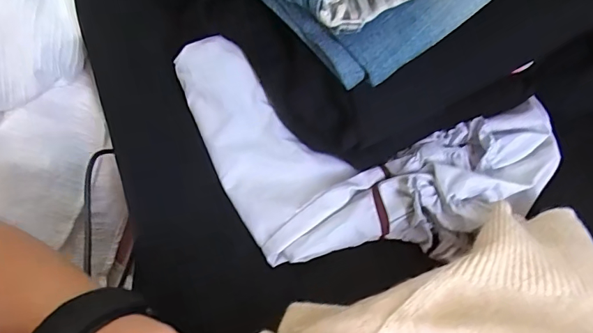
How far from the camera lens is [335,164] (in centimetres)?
29.0

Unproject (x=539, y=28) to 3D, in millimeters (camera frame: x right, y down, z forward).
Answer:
(136, -77, 250)

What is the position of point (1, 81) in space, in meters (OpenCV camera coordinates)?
(-0.299, -0.086, 0.453)

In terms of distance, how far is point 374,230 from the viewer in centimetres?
26.3

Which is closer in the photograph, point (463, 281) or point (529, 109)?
point (463, 281)

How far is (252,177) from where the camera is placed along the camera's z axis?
0.942 ft

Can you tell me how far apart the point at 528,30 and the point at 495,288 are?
142 mm

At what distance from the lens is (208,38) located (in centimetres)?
33.0

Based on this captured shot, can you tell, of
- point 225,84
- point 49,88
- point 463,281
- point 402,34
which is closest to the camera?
point 463,281

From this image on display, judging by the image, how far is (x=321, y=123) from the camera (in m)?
0.280

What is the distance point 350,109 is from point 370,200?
56 millimetres

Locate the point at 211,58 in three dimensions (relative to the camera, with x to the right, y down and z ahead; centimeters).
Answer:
(-6.1, -7.7, 31.7)

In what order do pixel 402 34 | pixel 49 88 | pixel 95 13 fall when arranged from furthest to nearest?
pixel 49 88
pixel 95 13
pixel 402 34

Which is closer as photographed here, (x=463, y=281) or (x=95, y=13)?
(x=463, y=281)

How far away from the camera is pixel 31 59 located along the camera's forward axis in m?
0.446

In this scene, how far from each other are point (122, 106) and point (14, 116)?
108mm

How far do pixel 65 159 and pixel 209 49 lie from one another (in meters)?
0.251

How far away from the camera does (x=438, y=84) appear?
25.4cm

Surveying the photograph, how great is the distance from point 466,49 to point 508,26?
0.027 m

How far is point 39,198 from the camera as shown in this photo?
0.467 metres

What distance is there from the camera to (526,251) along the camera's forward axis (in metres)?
0.221

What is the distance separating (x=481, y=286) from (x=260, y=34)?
20.9 cm

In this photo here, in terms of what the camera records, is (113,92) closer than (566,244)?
No
